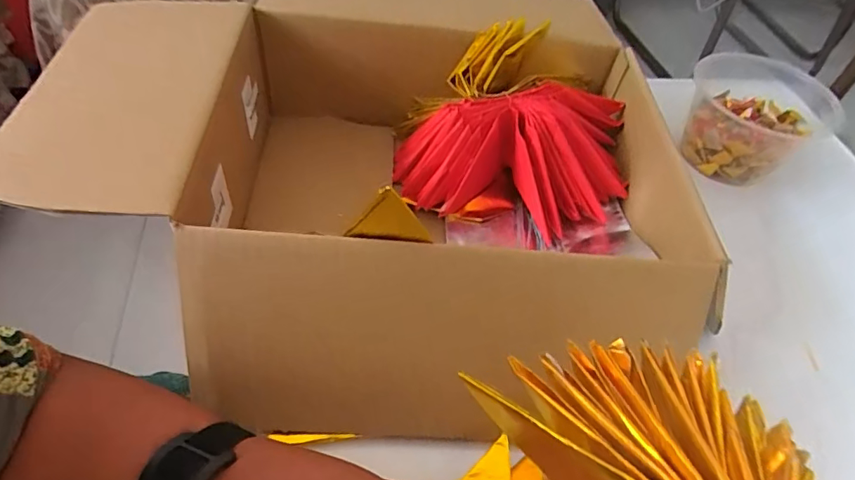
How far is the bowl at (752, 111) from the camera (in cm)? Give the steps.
Endpoints: (686, 118), (843, 118)
Physical span ≈ 16.2 cm
Span in the image = 843 - 686 = 157 px
Focal length ≈ 510 px
Distance from the camera = focal length × physical span / span in the image = 510 × 16.2 / 157 = 52.6 cm
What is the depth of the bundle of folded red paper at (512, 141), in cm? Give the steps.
Endpoints: (393, 181), (625, 182)
Physical span ≈ 19.9 cm
Span in the image = √((625 - 393)² + (182 - 181)²) = 232 px
Distance from the camera = focal length × physical span / span in the image = 510 × 19.9 / 232 = 43.7 cm
